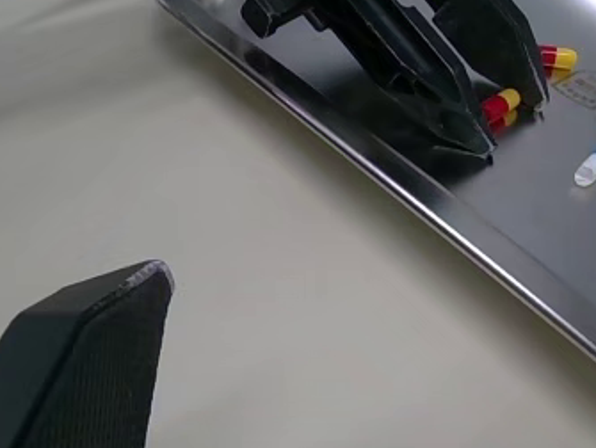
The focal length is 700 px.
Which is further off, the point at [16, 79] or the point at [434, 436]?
point at [16, 79]
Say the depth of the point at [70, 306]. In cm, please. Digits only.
7.9
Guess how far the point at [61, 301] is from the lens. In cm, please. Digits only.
8.0
